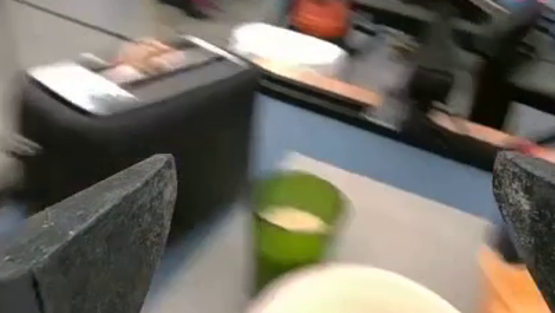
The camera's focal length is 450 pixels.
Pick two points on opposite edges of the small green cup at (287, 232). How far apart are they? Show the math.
True size ~ 7.1 cm
Opposite edges: (253, 232), (335, 232)
Size in the image = 335 - 253 = 82 px
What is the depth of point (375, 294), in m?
0.366
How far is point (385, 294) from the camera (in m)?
0.366
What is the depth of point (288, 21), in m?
3.610
